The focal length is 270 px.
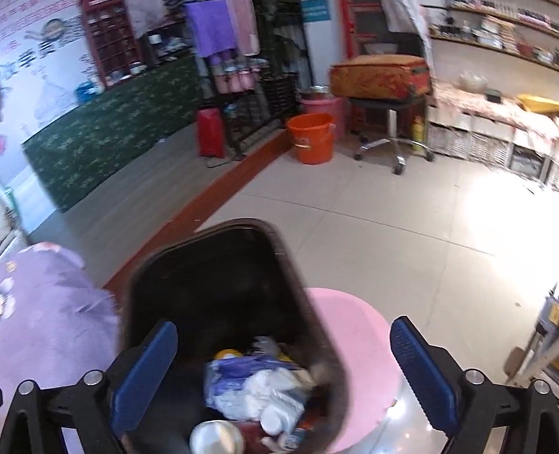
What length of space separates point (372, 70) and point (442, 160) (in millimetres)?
707

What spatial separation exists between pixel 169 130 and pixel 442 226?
243.6cm

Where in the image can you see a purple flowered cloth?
(17, 323)

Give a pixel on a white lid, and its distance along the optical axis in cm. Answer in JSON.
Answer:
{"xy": [216, 443], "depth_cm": 23.1}

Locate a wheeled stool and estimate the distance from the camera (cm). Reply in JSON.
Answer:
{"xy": [391, 136], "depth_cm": 148.3}

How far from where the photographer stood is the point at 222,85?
1338 mm

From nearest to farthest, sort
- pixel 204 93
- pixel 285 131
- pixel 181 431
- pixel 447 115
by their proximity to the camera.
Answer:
pixel 181 431
pixel 447 115
pixel 285 131
pixel 204 93

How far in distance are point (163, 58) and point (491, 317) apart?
3.137 metres

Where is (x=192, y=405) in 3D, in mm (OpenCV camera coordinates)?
(-126, 248, 312)

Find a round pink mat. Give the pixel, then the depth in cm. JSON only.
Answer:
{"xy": [355, 337], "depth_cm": 48.9}

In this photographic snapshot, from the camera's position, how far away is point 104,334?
24.2 centimetres

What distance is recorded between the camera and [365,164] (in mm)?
1524

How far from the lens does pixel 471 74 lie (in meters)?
1.198

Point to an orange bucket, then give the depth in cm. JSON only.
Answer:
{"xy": [311, 136], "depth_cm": 151.1}

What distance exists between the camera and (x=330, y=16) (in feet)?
5.058

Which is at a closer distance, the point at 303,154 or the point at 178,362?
the point at 178,362

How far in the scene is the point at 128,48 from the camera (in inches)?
79.65

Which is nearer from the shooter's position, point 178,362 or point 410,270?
point 178,362

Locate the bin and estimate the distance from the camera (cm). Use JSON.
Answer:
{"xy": [217, 270], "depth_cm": 37.3}

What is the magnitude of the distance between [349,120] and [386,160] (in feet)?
1.631

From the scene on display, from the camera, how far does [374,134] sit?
1.738 metres

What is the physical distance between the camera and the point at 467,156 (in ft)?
4.452

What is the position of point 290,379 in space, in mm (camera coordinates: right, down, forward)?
(15, 228, 367)
